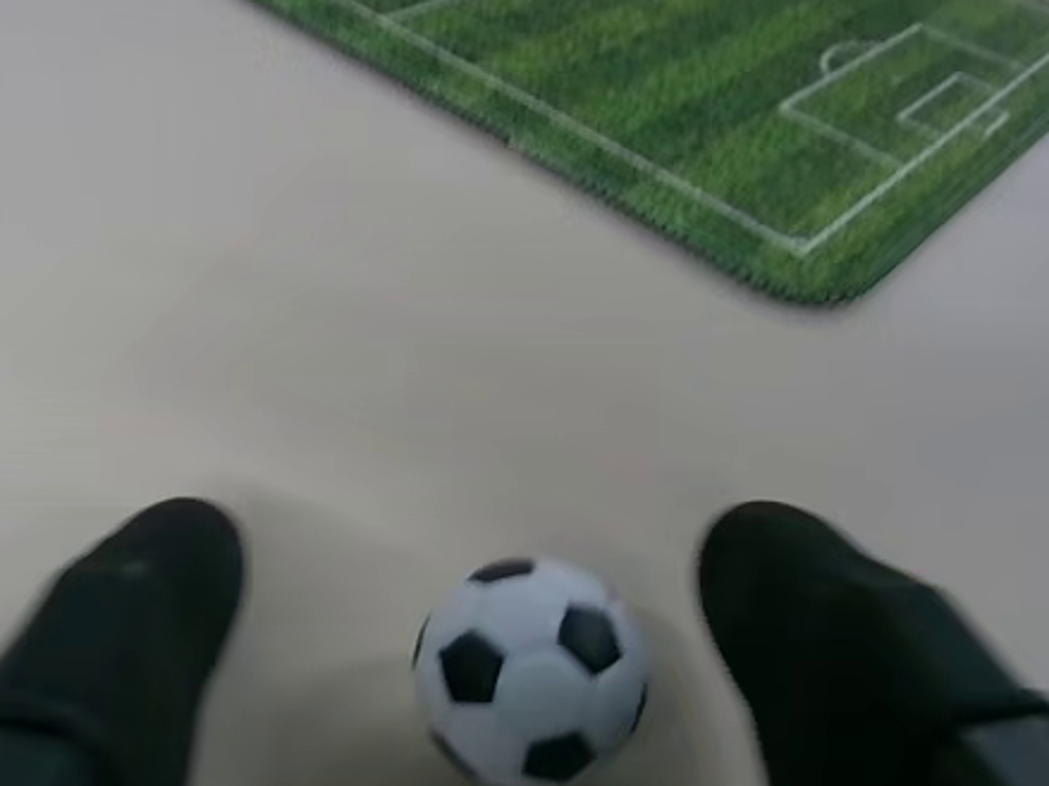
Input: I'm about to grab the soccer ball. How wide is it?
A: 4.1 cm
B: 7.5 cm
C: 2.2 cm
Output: C
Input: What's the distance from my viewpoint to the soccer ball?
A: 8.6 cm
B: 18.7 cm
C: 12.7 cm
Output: A
